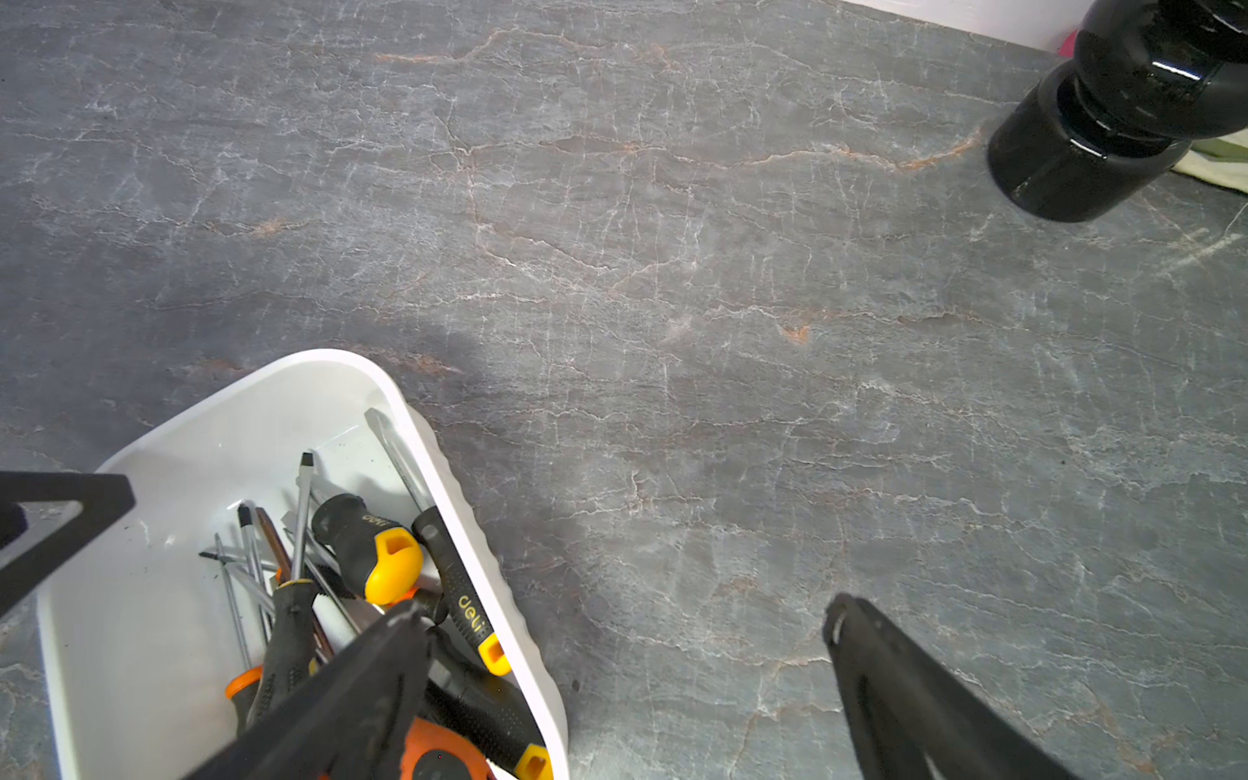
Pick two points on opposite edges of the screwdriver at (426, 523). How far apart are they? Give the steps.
Real size: about 15.0 cm
Edge pixels: (373, 408), (497, 675)
Size in the image = sqrt((497 - 373)^2 + (675 - 408)^2) = 294 px
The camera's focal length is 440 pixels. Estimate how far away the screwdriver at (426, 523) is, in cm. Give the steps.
Depth = focal length * real size / size in the image = 440 * 15.0 / 294 = 22.4 cm
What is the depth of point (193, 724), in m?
0.202
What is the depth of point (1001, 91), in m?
0.345
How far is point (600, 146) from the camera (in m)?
0.333
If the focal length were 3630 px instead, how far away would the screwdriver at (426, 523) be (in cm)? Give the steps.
Depth = focal length * real size / size in the image = 3630 * 15.0 / 294 = 185.2 cm
